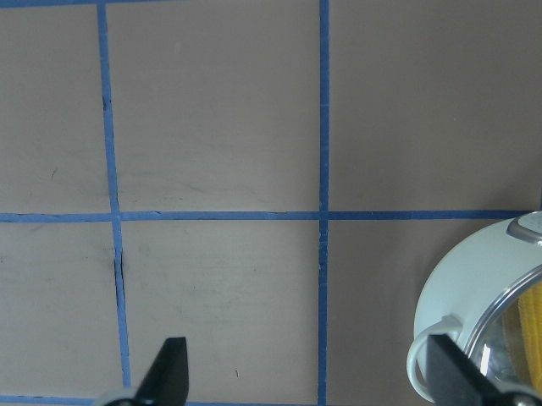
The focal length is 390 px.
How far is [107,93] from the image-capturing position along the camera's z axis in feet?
1.424

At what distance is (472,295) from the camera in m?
0.336

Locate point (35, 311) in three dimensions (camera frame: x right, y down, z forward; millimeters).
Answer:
(-293, 134, 477)

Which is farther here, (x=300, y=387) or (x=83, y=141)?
(x=300, y=387)

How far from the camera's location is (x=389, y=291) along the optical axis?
448mm

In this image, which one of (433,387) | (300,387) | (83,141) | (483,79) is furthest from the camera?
(300,387)

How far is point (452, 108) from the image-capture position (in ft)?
1.367

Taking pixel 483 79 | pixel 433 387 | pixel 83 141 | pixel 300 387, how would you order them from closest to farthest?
pixel 433 387 < pixel 483 79 < pixel 83 141 < pixel 300 387

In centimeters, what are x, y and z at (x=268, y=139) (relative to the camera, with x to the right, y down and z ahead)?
(-0.7, -7.0, 43.2)

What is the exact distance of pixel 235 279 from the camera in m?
0.457

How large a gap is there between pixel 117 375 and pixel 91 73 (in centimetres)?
36.0

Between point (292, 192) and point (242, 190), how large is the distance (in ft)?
0.185

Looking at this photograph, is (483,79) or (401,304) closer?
(483,79)

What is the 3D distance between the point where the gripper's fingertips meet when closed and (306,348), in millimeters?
326

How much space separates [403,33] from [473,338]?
303 millimetres

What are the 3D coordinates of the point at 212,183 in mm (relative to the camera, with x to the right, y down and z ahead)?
(-70, -21, 442)

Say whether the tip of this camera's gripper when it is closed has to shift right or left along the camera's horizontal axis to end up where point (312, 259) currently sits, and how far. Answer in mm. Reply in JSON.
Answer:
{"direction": "right", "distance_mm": 32}

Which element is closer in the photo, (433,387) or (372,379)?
(433,387)

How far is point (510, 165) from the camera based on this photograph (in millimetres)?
422

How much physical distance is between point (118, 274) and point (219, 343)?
146mm

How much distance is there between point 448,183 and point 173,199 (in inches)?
12.07

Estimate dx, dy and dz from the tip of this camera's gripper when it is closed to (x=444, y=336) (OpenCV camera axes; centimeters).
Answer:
(4.9, -1.0, -1.9)

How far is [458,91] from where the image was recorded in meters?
0.414

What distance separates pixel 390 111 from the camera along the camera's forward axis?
1.379 ft

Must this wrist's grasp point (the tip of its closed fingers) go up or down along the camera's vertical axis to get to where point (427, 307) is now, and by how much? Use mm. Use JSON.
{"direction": "down", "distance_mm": 48}

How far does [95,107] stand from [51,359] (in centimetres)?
31.5

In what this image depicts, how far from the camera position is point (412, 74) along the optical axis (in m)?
0.414
